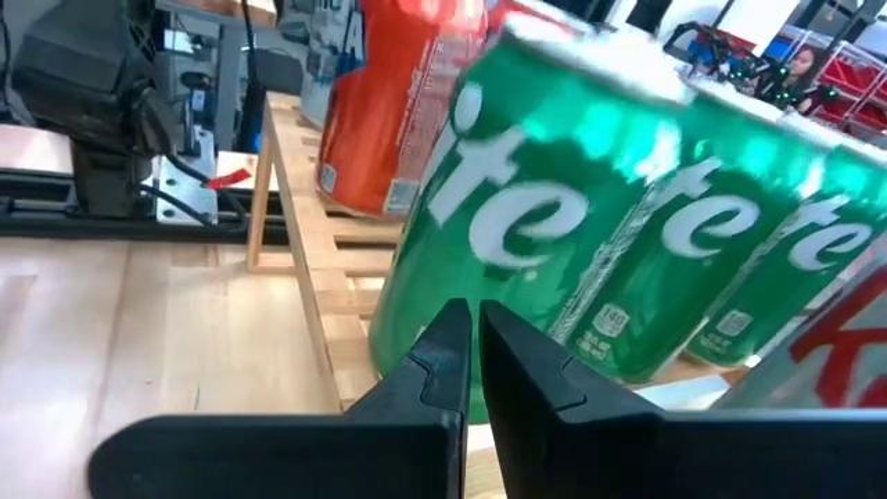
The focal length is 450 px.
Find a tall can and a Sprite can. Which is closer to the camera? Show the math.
Tall can: pixel (556, 147), depth ≈ 9.6 cm
Sprite can: pixel (839, 221), depth ≈ 18.4 cm
Comparison: 9.6 < 18.4
Answer: tall can
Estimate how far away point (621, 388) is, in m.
0.065
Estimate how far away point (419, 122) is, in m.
0.210
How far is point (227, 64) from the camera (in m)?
1.408
